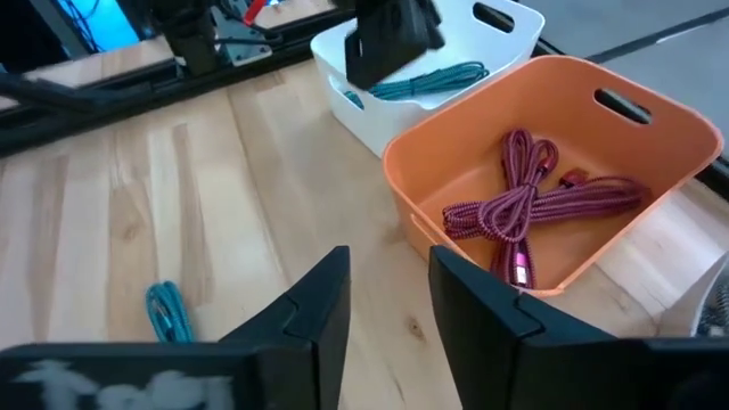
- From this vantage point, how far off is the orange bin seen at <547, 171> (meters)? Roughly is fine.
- It's roughly 0.31 m from the lens.
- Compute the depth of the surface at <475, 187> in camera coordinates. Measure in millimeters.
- That's 327 mm.
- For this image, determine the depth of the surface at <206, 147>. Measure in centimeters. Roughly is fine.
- It's roughly 40 cm from the lens.
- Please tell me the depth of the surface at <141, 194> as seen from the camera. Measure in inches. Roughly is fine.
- It's about 14 in away.
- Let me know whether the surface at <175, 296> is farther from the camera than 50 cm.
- Nope.
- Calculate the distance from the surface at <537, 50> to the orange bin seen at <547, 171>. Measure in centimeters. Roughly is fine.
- Approximately 19 cm.
